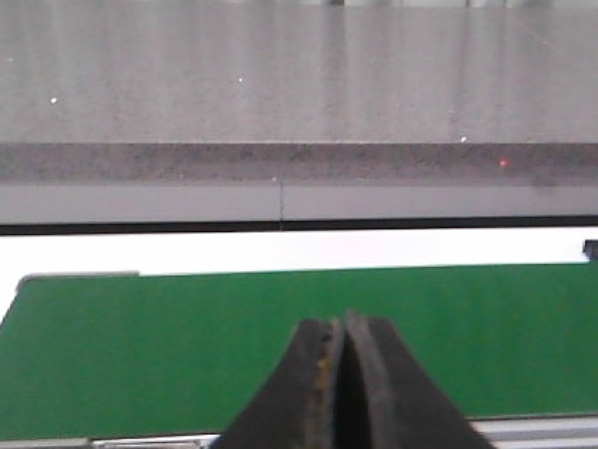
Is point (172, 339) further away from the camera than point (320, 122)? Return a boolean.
false
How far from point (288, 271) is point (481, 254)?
In the real scene, point (481, 254) and point (288, 271) are separated by 23.0 cm, point to point.
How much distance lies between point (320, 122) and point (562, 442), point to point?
Point (562, 442) lies at a distance from point (320, 122) of about 39.5 cm.
